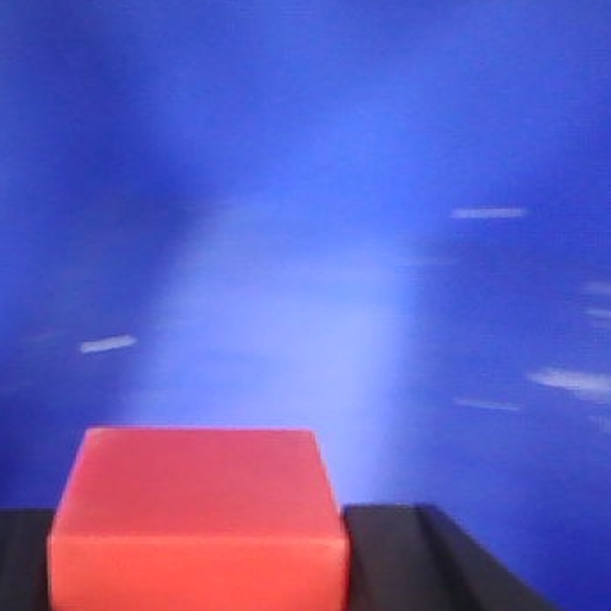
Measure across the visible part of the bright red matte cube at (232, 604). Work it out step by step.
Real size ≈ 3.3 cm
Edges: (52, 604), (344, 604)
Size in the image = 344 - 52 = 292 px
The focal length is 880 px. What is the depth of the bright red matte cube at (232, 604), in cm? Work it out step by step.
Depth = focal length × real size / size in the image = 880 × 3.3 / 292 = 9.9 cm
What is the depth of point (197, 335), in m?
0.454
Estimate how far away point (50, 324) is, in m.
0.460
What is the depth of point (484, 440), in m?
0.405
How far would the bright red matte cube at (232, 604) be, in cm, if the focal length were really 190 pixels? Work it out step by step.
Depth = focal length × real size / size in the image = 190 × 3.3 / 292 = 2.1 cm
